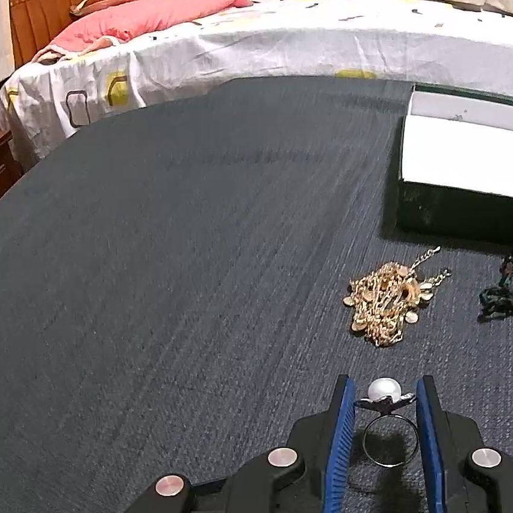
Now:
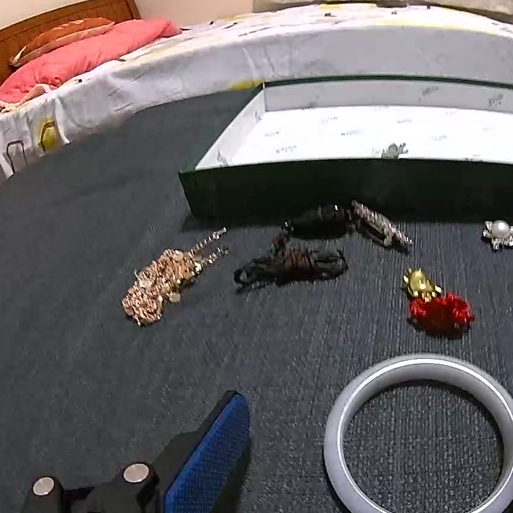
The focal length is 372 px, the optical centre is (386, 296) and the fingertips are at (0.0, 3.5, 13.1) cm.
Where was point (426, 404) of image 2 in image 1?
out of view
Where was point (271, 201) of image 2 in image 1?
[479, 227]
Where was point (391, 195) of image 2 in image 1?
out of view
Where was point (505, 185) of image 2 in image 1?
out of view
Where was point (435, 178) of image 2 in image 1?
out of view
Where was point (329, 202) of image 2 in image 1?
out of view
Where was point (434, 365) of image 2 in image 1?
out of view
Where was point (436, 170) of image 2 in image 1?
out of view
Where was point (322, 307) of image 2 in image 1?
out of view
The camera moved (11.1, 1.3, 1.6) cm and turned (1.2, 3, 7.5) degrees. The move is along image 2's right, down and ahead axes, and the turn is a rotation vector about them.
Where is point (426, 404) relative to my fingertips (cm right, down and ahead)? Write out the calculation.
Match in image 1: out of view, so can't triangulate
Depth by eye: about 13.3 cm
Right of the camera: about 1.5 cm
Down from the camera: about 4.0 cm
Offset = (right, down, depth) - fingertips = (1.5, 4.0, 13.3) - (0.0, 3.5, 13.1) = (1.5, 0.5, 0.2) cm
Between the fingers? yes
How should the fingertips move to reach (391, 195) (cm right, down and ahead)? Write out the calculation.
Match in image 1: out of view, so can't triangulate
Depth by eye: about 20.8 cm
Right of the camera: about 0.3 cm
Down from the camera: about -5.8 cm
Offset = (right, down, depth) - fingertips = (0.3, -5.8, 20.8) - (0.0, 3.5, 13.1) = (0.3, -9.3, 7.7) cm
Between the fingers? no
